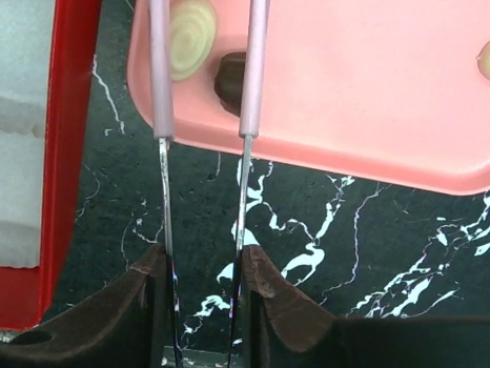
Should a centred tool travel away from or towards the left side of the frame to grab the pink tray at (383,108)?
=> away from
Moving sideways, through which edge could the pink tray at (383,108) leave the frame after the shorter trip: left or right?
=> right
